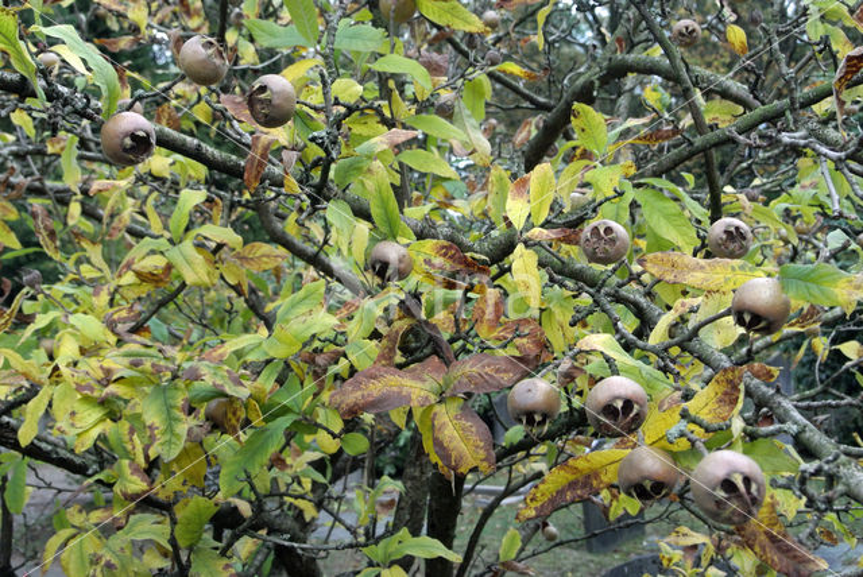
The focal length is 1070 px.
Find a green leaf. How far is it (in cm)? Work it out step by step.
Position in the image: (95, 64)
Edges: (58, 26), (119, 99)
Apparent size = √((119 − 58)² + (99 − 26)²) = 95 px
True size ≈ 7.2 cm
Depth = focal length × true size / apparent size = 1070 × 7.2 / 95 = 81.1 cm
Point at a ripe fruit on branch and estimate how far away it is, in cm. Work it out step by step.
Position in the image: (728, 487)
Edges: (701, 460), (755, 515)
Apparent size = √((755 − 701)² + (515 − 460)²) = 77 px
True size ≈ 4.3 cm
Depth = focal length × true size / apparent size = 1070 × 4.3 / 77 = 59.8 cm
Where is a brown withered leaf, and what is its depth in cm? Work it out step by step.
Position in the image: (572, 483)
Edges: (515, 517), (627, 450)
Apparent size = √((627 − 515)² + (517 − 450)²) = 131 px
True size ≈ 8.1 cm
Depth = focal length × true size / apparent size = 1070 × 8.1 / 131 = 66.2 cm
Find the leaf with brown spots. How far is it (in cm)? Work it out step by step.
Position in the image: (699, 271)
Edges: (638, 263), (763, 275)
Apparent size = √((763 − 638)² + (275 − 263)²) = 126 px
True size ≈ 8.2 cm
Depth = focal length × true size / apparent size = 1070 × 8.2 / 126 = 69.6 cm
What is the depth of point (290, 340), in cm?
88.0
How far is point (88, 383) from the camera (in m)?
0.985
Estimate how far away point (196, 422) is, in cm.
95.2
